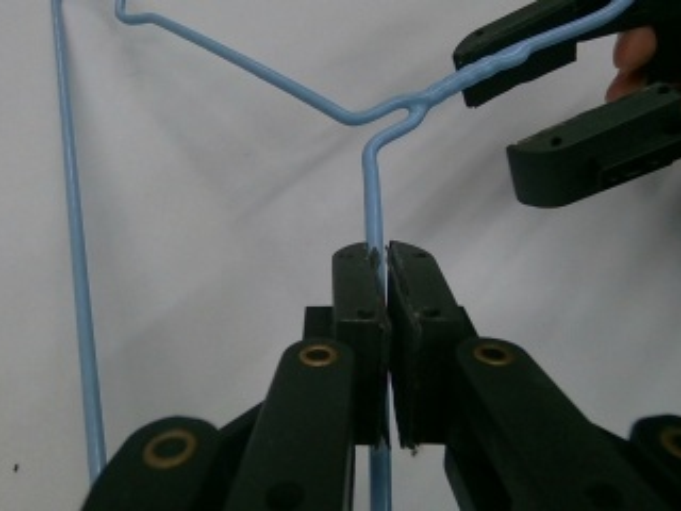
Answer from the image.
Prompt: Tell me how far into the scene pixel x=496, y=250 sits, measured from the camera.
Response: Looks like 19.3 cm.

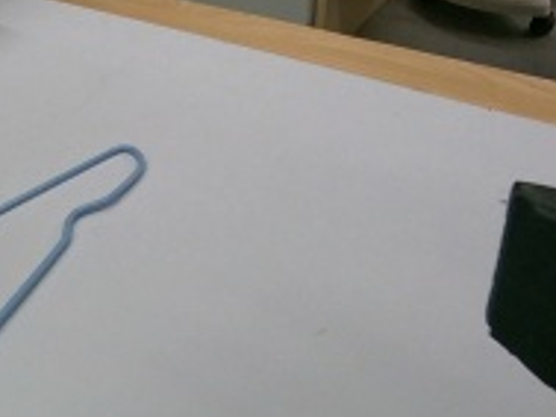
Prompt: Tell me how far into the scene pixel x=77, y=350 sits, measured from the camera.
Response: Looks like 27.7 cm.

